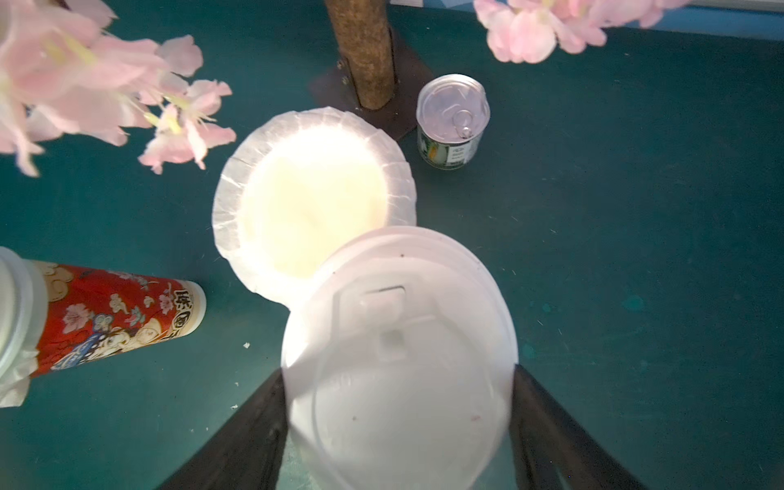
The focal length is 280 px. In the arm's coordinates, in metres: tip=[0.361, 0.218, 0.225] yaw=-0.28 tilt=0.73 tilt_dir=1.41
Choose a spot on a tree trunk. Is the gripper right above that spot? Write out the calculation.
Tree trunk: pixel (364, 51)
Where the gripper would land: (392, 393)
Gap right in the picture ≈ -0.040 m
Gap up in the picture ≈ 0.259 m
Picture right, in the arm's axes = (cos(yaw), sin(yaw)) = (cos(-0.28), sin(-0.28)) = (0.961, -0.276)
Picture up, in the arm's axes = (-sin(yaw), cos(yaw)) = (0.276, 0.961)
Move = gap right × picture right + gap up × picture up = -0.040 × (0.961, -0.276) + 0.259 × (0.276, 0.961) = (0.033, 0.260) m
Target = tip + move = (0.361, 0.218) + (0.033, 0.260) = (0.394, 0.478) m
Distance to move = √(0.033² + 0.260²) = 0.262 m
Lined up (within 0.02 m)? 0.262 ≥ 0.02, so no
